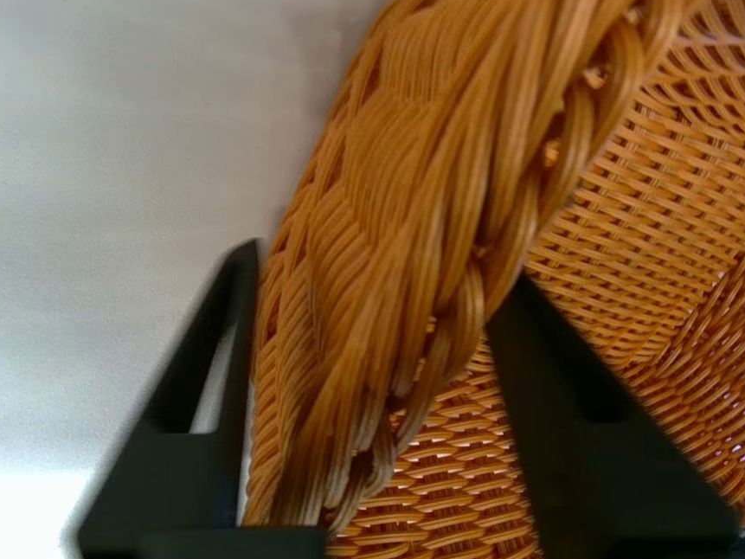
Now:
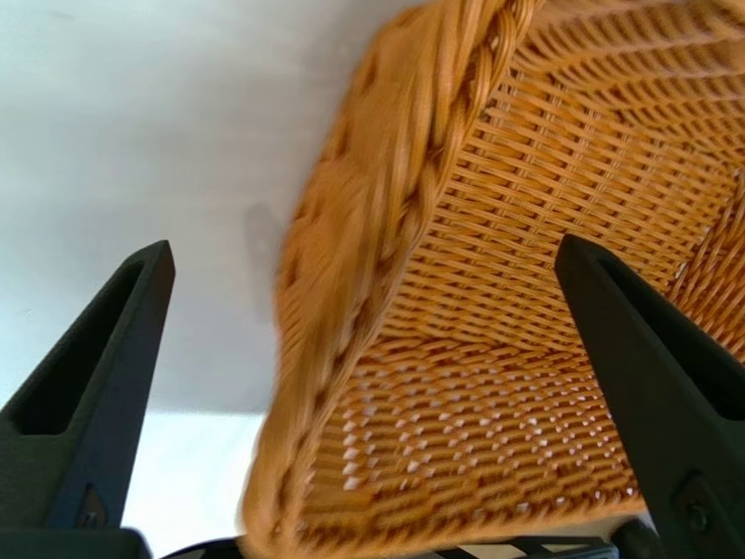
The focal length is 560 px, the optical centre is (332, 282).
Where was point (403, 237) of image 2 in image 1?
[428, 365]
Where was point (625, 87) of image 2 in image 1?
[696, 83]
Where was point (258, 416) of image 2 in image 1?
hidden
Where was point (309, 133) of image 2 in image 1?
[291, 145]
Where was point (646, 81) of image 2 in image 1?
[729, 78]
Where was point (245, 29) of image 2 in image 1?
[199, 11]
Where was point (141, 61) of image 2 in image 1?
[53, 59]
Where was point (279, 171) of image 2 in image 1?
[253, 193]
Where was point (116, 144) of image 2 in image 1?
[29, 170]
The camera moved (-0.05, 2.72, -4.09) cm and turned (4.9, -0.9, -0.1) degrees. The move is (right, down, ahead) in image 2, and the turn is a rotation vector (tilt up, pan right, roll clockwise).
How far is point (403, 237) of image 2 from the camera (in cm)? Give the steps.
Match in image 1: (428, 365)
Lens distortion: small
Corrected for the turn = (428, 365) rotated by (-4.9, 0.9, 0.1) degrees = (439, 415)
Disparity in y = 415 - 237 = 178 px
Pixels from centre = 415 - 282 = 133 px
Depth = (focal length * move down - pixels from centre * move ahead) / disparity = (560 * 2.72 - 133 * (-4.09)) / 178 = (1523.2 - (-543.97)) / 178 = 2067.17 / 178 = 11.6 cm
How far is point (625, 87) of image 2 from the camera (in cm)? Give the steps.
Match in image 1: (696, 83)
Lens distortion: small
Corrected for the turn = (696, 83) rotated by (-4.9, 0.9, 0.1) degrees = (699, 134)
Disparity in x = 699 - 625 = 74 px
Pixels from centre = 699 - 332 = 367 px
Depth = (focal length * move right - pixels from centre * move ahead) / disparity = (560 * (-0.05) - 367 * (-4.09)) / 74 = (-28 - (-1501.03)) / 74 = 1473.03 / 74 = 19.9 cm
